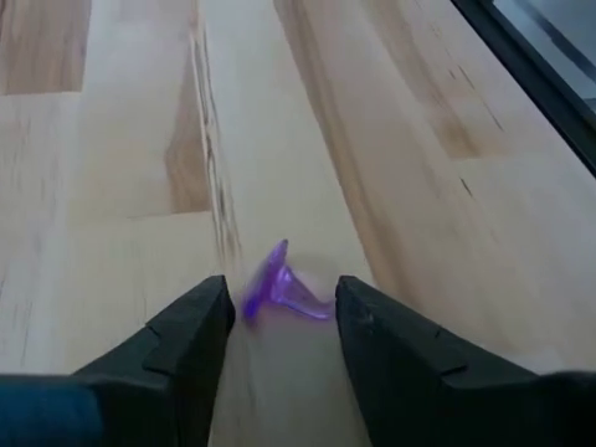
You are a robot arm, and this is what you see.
### how far left or right do the fingers have to go to be in line with the purple trinket at (x=276, y=292)
Measure in mm.
left: 3 mm

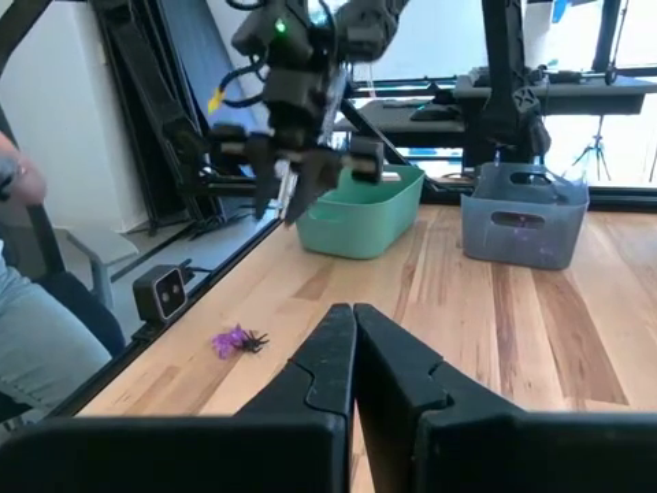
### how far left or right do the fingers have to go to be in line with the green tray at (x=363, y=207)
Measure in mm.
right: 46 mm

